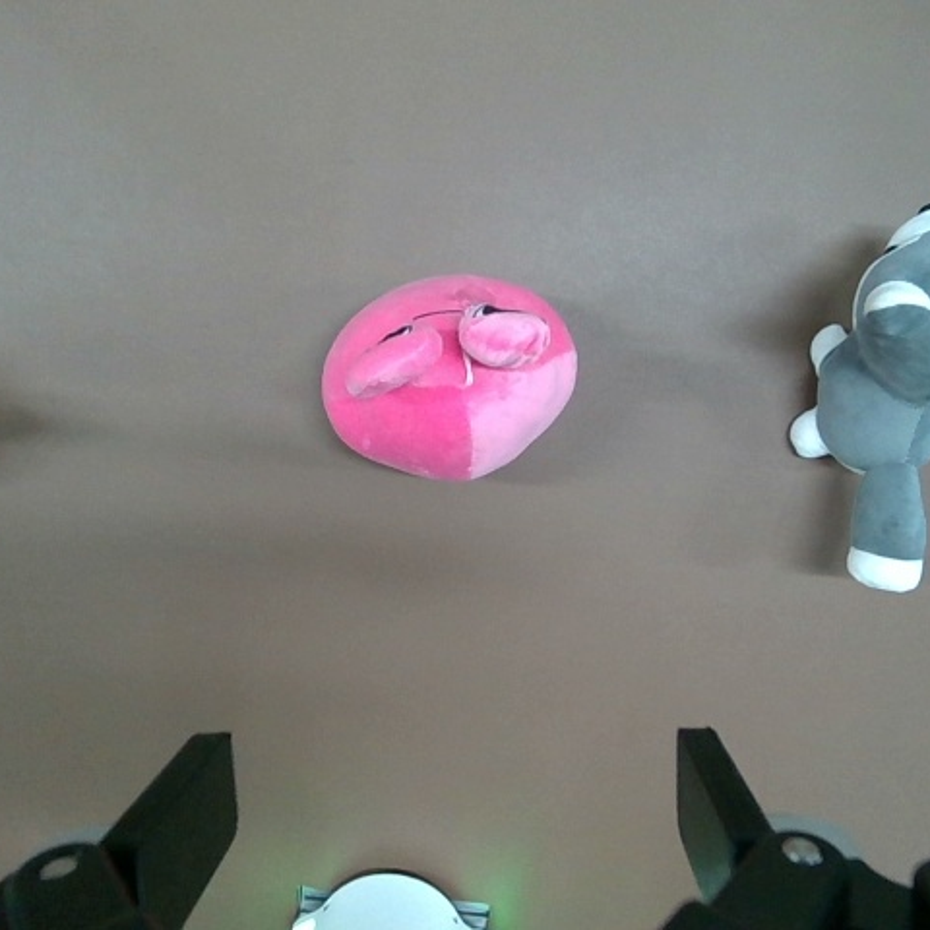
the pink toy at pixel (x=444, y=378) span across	0.169 metres
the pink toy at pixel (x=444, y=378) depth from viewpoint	0.478 metres
